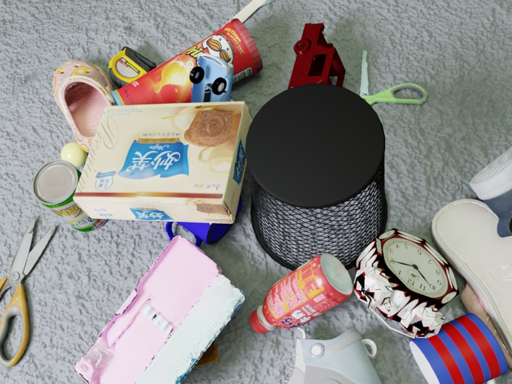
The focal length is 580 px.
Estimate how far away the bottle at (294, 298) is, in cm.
70.9
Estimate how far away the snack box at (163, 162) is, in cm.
74.9
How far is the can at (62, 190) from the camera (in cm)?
81.4
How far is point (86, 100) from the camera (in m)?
0.844
